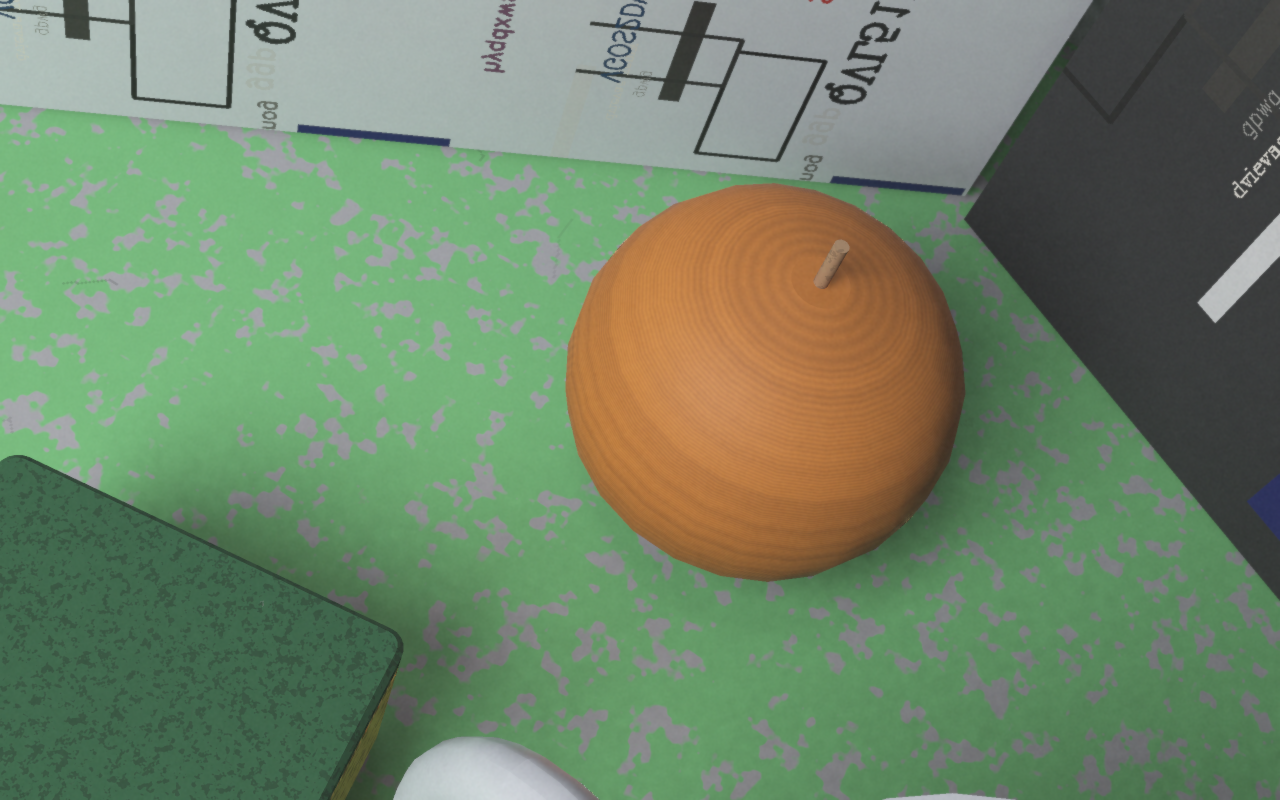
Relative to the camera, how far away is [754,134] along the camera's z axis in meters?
0.355

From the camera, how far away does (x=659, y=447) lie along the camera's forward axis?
0.277 meters

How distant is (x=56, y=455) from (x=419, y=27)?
0.331 feet

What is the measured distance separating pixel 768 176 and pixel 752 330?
103 millimetres

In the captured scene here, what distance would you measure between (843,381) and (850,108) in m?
0.096

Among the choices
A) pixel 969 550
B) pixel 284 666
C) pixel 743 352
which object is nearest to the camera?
pixel 284 666

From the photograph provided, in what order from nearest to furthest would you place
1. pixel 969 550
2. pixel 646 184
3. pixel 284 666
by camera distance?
pixel 284 666 < pixel 969 550 < pixel 646 184

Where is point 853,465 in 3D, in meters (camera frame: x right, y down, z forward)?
(0.034, 0.010, 0.275)

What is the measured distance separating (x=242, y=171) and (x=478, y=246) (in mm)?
48

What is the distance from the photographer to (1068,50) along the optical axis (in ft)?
1.344

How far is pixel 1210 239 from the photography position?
321mm

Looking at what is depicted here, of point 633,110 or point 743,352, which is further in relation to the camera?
point 633,110

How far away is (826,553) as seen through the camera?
28.7 centimetres

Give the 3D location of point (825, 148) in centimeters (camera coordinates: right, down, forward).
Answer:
(3.8, -5.2, 36.1)

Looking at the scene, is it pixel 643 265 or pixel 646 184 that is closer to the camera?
pixel 643 265

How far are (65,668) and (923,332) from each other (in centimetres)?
14.1

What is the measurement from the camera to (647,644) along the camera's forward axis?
1.015ft

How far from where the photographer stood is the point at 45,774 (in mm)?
236

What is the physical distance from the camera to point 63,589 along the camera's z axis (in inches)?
9.82

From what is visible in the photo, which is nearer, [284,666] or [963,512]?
[284,666]

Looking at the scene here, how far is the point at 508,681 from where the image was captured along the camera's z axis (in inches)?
11.81

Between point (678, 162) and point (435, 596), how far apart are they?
110mm

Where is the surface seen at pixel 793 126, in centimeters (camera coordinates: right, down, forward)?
(3.1, -5.6, 35.4)
